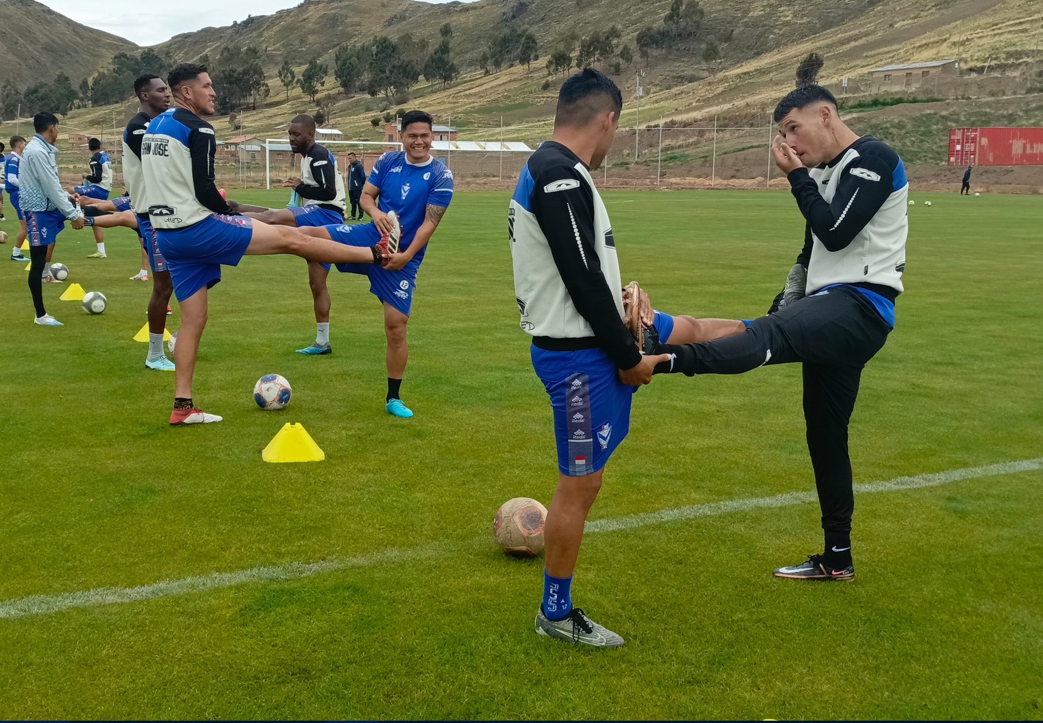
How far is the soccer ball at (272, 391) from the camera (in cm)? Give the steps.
Edges: (253, 391), (291, 391)
Physical size ≈ 32.1 cm
Size in the image = 291 − 253 = 38 px
Focal length ≈ 910 px
Depth = focal length × physical size ÷ size in the image = 910 × 32.1 ÷ 38 = 768.7 cm
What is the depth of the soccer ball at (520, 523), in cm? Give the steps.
Edges: (520, 497), (520, 555)
Physical size ≈ 30.5 cm
Size in the image = 555 − 497 = 58 px
Depth = focal length × physical size ÷ size in the image = 910 × 30.5 ÷ 58 = 478.5 cm
